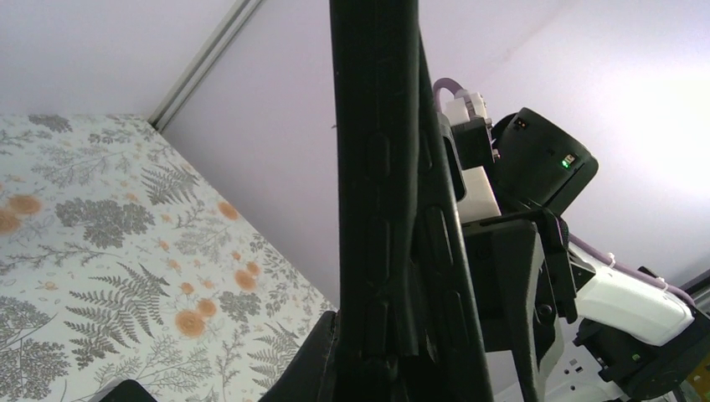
Of pixel (411,332) and pixel (64,84), the one with the larger depth is pixel (64,84).
Pixel (686,171) is at a depth of 667 millimetres.
Measured from the camera, pixel (290,127) sits behind pixel (203,299) by 242 millimetres.
Pixel (285,268) lies at roughly 737 millimetres from the camera.
From where the picture was taken, pixel (299,45) is about 724 millimetres away.
The vector from pixel (411,332) to pixel (203,299) has a length of 530 millimetres.
